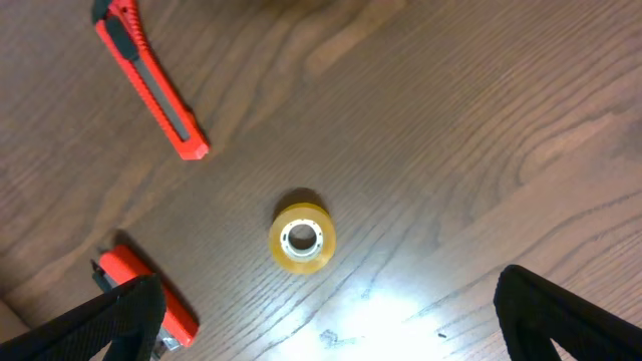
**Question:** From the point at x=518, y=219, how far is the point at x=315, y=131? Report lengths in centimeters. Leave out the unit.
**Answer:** 19.0

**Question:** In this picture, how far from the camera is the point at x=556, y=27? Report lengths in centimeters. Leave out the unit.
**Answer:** 26.1

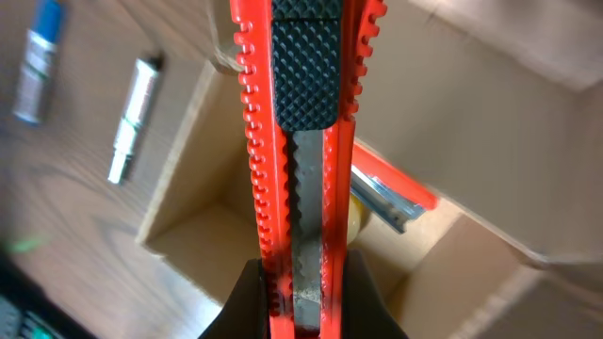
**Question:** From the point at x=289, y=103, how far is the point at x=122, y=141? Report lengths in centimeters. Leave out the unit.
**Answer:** 30.9

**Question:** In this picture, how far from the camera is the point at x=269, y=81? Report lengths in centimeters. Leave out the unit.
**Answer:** 6.1

